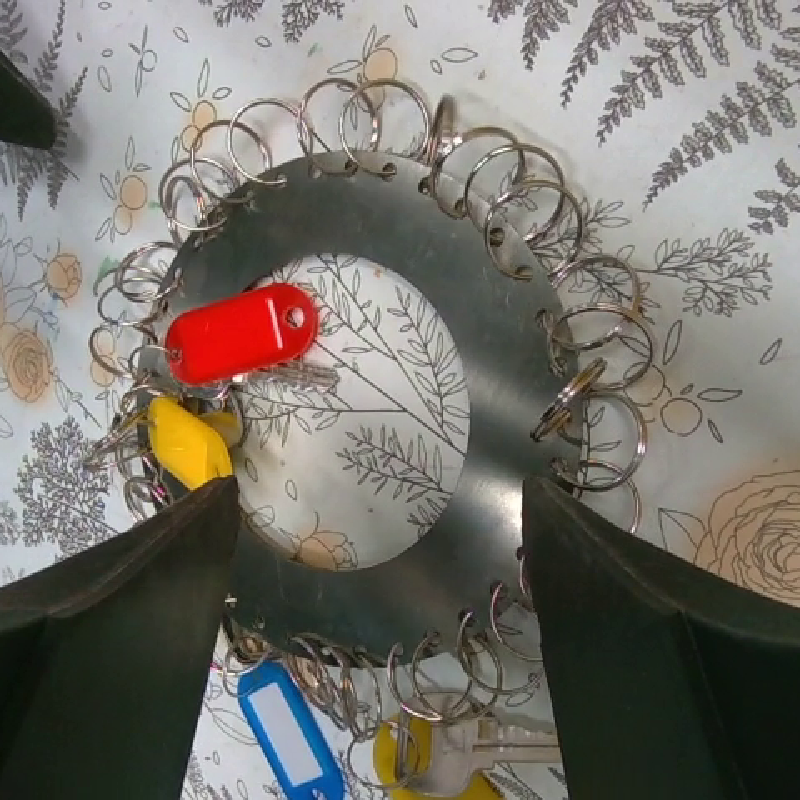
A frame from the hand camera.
In this photo, the way the yellow-tagged key @ 189,449 must go, left or right, to reach the yellow key @ 385,749 is right.
Carrying the yellow key @ 385,749 to the red-tagged key @ 259,329 means a horizontal move to the left in the frame.
In image terms, the vertical direction the blue-tagged key @ 289,734 must move to reach the red-tagged key @ 259,329 is up.
Toward the blue-tagged key @ 289,734, the yellow-tagged key @ 189,449 must move in the image in this vertical direction: down.
In image terms, the vertical direction the yellow key @ 385,749 must move to reach the yellow-tagged key @ 189,449 is up.
